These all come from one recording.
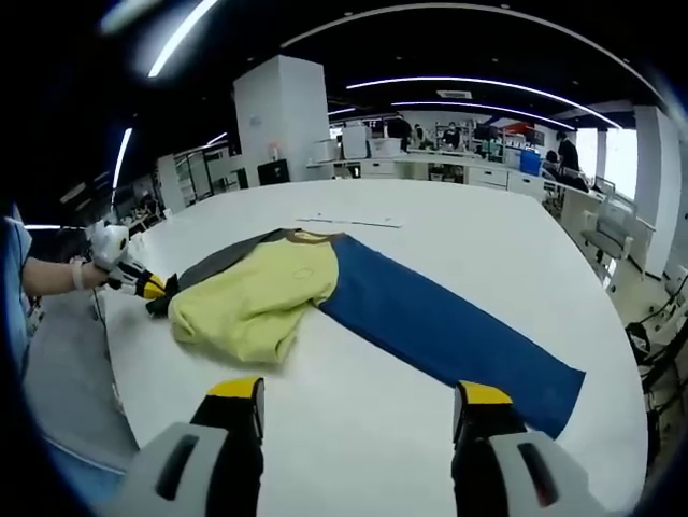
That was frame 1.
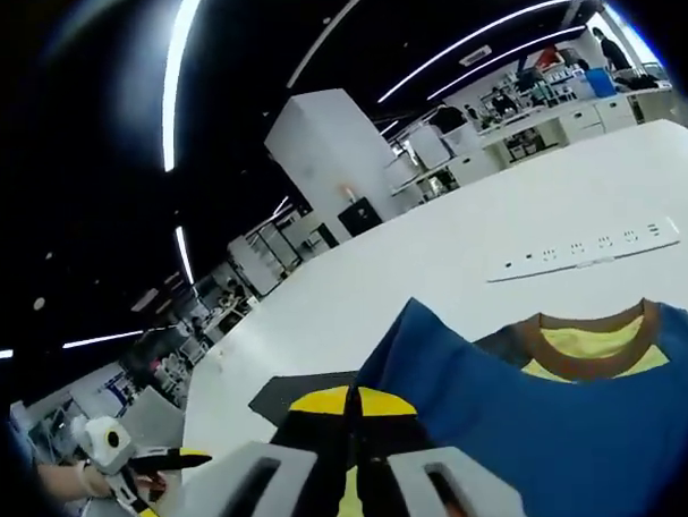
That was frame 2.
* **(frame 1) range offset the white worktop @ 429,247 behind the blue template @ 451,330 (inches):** 6.5
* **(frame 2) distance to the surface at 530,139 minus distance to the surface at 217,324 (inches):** -58.5
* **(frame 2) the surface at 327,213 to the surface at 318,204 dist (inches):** 6.6
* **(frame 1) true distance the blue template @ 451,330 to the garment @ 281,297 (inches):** 7.8
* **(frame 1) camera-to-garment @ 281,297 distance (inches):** 10.4
